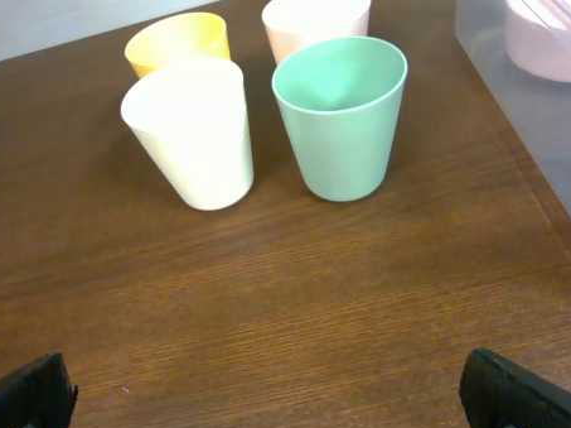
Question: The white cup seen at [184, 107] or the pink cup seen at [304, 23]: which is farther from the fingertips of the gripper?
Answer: pink cup

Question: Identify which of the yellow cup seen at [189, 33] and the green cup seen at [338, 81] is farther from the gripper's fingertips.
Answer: yellow cup

